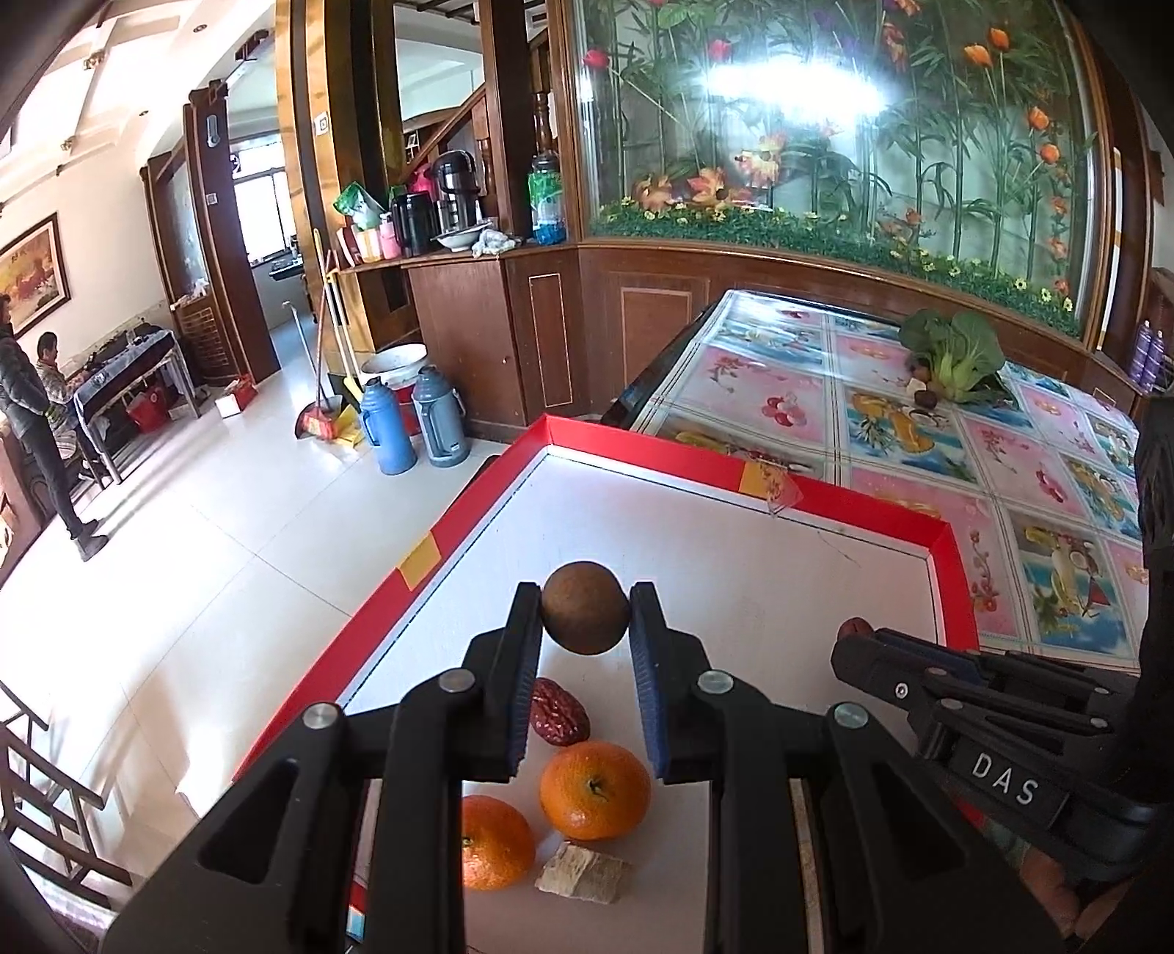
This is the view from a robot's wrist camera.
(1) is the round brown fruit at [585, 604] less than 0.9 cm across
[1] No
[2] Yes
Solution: 1
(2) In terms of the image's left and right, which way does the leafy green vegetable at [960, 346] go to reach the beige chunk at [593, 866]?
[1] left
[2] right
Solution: 1
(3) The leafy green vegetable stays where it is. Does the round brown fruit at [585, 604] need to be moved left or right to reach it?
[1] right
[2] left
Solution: 1
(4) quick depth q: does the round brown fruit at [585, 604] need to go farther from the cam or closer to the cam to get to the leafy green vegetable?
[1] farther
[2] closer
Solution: 1
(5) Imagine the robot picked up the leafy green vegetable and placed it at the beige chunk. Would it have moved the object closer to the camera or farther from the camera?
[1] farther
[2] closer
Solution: 2
